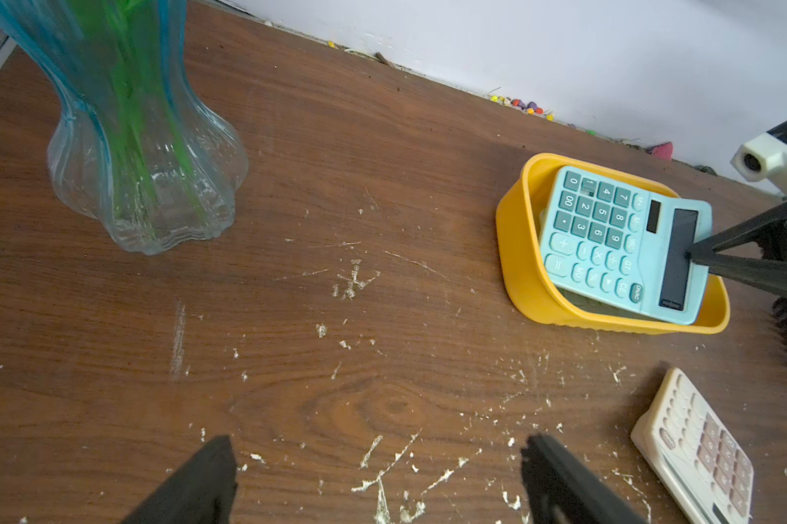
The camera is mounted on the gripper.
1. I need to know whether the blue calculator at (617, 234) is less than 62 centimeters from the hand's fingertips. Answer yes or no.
yes
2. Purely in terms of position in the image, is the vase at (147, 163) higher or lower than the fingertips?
higher
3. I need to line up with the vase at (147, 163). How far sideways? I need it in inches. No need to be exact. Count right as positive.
-5
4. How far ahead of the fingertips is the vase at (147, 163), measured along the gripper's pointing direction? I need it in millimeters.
134
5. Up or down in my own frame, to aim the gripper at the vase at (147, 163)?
up
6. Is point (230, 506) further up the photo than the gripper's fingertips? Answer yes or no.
no
